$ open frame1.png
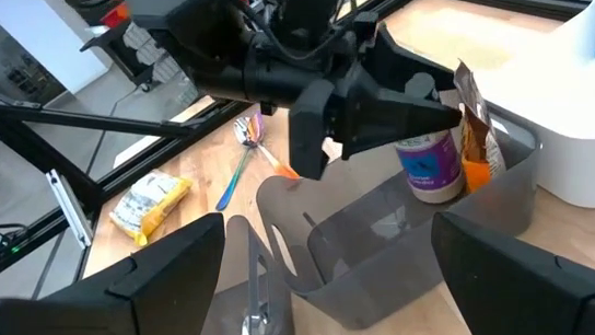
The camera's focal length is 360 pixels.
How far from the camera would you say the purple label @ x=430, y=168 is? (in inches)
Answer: It's roughly 10.9 inches from the lens.
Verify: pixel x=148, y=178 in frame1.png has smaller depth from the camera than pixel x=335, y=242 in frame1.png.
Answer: No
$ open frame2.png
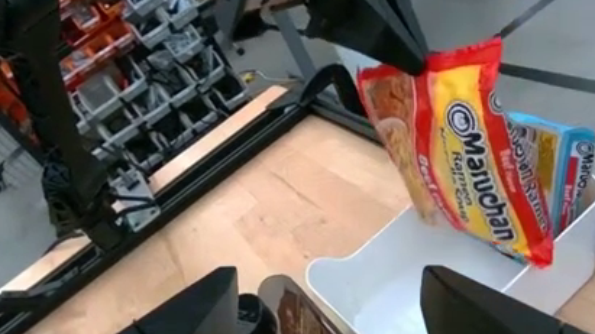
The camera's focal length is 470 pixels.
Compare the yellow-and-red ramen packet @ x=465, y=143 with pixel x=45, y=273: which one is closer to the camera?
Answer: It's the yellow-and-red ramen packet @ x=465, y=143.
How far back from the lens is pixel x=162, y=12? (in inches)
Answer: Maybe 85.2 inches.
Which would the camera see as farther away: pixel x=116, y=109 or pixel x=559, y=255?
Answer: That would be pixel x=116, y=109.
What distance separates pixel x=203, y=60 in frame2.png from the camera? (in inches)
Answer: Maybe 93.1 inches.
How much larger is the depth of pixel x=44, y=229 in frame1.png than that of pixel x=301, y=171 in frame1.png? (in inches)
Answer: It's 18.5 inches farther away.
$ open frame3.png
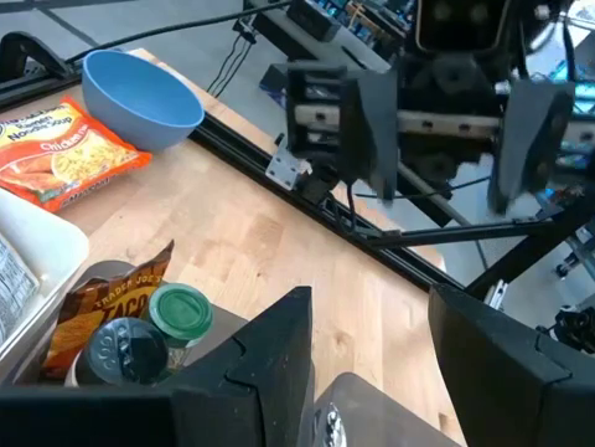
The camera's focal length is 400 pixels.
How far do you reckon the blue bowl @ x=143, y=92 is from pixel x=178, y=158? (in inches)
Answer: That's roughly 4.0 inches.
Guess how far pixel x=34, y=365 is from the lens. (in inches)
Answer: About 10.0 inches.
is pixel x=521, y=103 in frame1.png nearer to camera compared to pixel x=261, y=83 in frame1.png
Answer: No
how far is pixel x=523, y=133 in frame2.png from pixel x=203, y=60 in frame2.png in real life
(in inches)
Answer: Just about 86.2 inches.
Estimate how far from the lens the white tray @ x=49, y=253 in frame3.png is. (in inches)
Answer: It's roughly 12.6 inches from the lens.
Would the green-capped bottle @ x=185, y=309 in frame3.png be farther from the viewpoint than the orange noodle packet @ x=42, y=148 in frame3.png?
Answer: No
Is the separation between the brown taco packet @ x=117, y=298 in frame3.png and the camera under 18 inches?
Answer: Yes
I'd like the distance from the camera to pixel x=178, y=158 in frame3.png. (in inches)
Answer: 23.1 inches.
